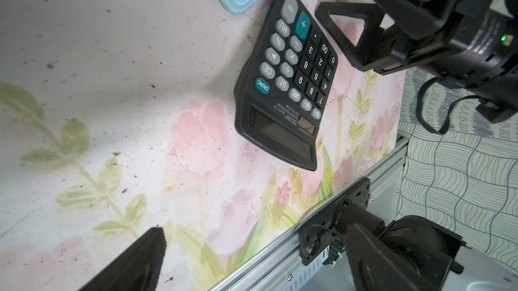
Operator: Which lateral side of the black calculator located at (282, 87), as seen in the photo, are the fingertips on?
Robot: left
Operator: Down or up in the image: which way moves the gripper away from the black calculator located at (282, 87)?
Robot: down
